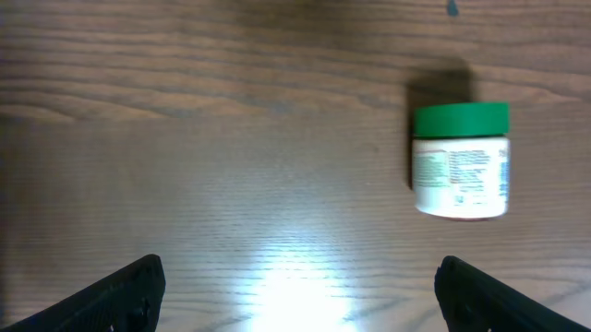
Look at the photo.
A string stretched from the green lid at (471, 119) to the green ribbed-cap Knorr jar at (460, 142) would measure 1.7 centimeters.
Measured along its longest side, the green lid is about 6.6 centimeters.
The real-world width of the green ribbed-cap Knorr jar at (460, 142) is close to 6.6 centimeters.
The green lid sits 20.1 centimeters from the camera.
In reality, the green lid is 2.2 centimeters wide.
